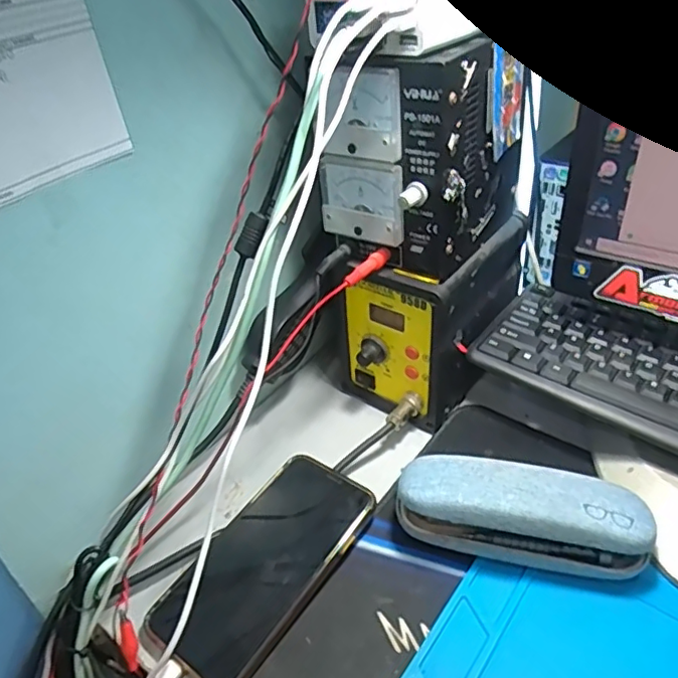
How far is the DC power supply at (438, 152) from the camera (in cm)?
42.8
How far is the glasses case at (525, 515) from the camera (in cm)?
38.6
